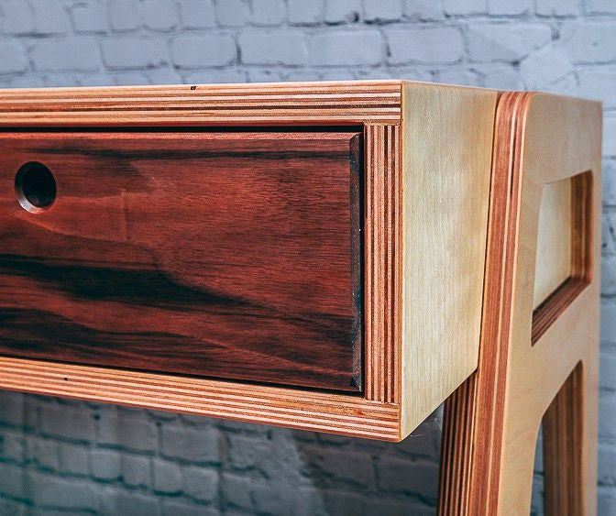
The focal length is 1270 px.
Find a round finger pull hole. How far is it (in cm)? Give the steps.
Location: (35, 187)
Edge pixels: (30, 161), (38, 211)
Apparent size = sqrt((38 - 30)^2 + (211 - 161)^2) = 51 px
Actual size: about 2.7 cm
Distance = focal length * actual size / apparent size = 1270 * 2.7 / 51 = 67.2 cm
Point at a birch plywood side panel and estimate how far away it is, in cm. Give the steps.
Location: (443, 239)
Edge pixels: (410, 432), (451, 88)
Apparent size = sqrt((451 - 410)^2 + (432 - 88)^2) = 346 px
Actual size: about 17.4 cm
Distance = focal length * actual size / apparent size = 1270 * 17.4 / 346 = 63.9 cm
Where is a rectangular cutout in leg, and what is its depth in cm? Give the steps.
Location: (561, 248)
Edge pixels: (533, 344), (574, 177)
Apparent size = sqrt((574 - 533)^2 + (344 - 177)^2) = 172 px
Actual size: about 11.3 cm
Distance = focal length * actual size / apparent size = 1270 * 11.3 / 172 = 83.4 cm
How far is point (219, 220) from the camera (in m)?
0.636
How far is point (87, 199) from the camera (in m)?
0.658
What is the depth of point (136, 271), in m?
0.658
